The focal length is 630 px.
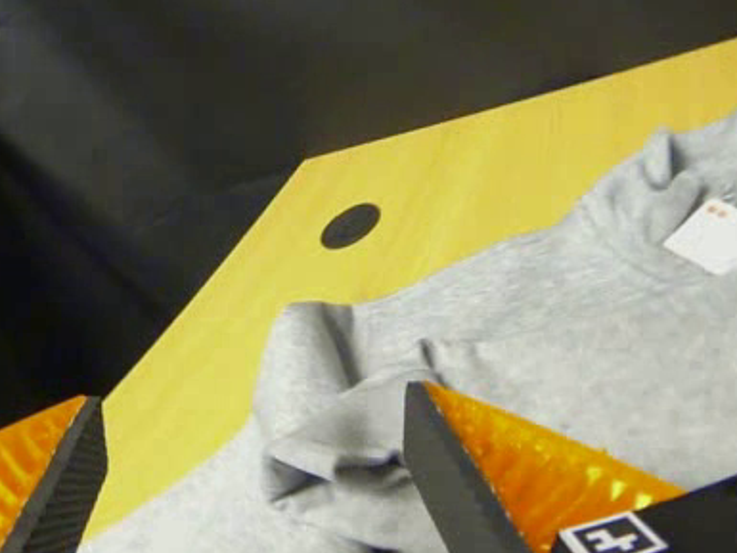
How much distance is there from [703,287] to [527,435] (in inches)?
6.65

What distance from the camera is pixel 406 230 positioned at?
18.39 inches

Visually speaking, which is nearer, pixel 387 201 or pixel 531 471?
pixel 531 471

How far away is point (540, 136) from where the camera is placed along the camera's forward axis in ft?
1.515

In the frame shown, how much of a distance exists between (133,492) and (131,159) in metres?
0.446

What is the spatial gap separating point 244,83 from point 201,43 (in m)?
0.064

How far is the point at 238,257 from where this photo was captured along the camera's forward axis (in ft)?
1.896

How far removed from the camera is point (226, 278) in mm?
559

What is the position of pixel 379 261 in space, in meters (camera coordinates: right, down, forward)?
(0.009, -0.012, 0.456)

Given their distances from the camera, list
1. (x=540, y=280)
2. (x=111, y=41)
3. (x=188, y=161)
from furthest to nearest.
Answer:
(x=188, y=161)
(x=111, y=41)
(x=540, y=280)

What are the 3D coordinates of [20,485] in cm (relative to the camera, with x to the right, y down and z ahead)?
(-6.5, 5.3, 10.4)

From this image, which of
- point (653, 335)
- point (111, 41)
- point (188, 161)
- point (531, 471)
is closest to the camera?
point (531, 471)

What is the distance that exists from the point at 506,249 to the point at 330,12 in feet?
0.966

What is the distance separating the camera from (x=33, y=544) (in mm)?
90

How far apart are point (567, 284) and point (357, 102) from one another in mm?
338

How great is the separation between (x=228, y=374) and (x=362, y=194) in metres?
0.215

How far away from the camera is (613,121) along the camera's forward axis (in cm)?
42.3

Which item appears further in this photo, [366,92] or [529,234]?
[366,92]

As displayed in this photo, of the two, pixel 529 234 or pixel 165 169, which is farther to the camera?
pixel 165 169

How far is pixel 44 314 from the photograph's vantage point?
837 mm

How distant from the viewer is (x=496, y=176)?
17.90 inches

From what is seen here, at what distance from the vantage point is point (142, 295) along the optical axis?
83.1cm

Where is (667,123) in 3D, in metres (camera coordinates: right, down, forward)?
(0.215, -0.106, 0.386)
